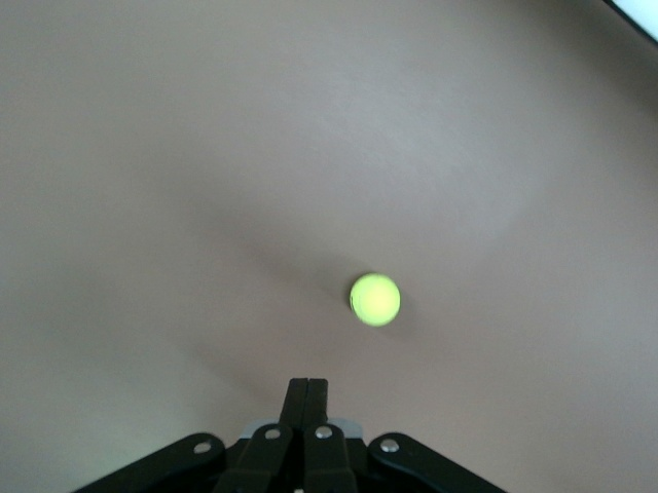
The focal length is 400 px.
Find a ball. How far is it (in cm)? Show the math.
Location: (374, 299)
Endpoints: (355, 279), (394, 318)
Apparent size = √((394 − 355)² + (318 − 279)²) = 55 px
True size ≈ 6.8 cm
Distance = focal length × true size / apparent size = 400 × 6.8 / 55 = 49.5 cm
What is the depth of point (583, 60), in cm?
43.4
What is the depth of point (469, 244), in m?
0.49
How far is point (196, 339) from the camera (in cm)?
52.6
